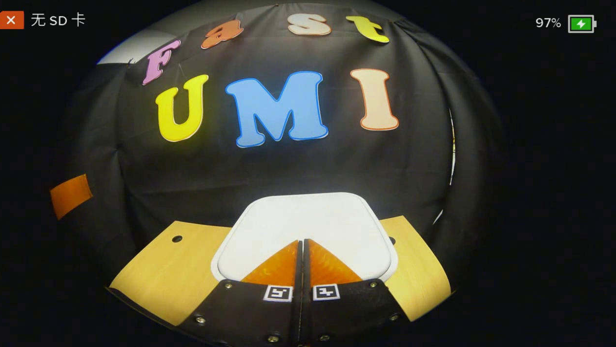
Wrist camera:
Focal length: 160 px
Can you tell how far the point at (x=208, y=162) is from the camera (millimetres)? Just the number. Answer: 519
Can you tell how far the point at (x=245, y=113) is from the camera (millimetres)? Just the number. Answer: 469
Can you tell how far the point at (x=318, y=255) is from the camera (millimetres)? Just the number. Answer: 109
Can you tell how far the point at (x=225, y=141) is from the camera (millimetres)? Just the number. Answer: 501
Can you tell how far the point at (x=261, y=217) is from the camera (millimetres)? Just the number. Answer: 220
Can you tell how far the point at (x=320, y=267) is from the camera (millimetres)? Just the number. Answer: 91
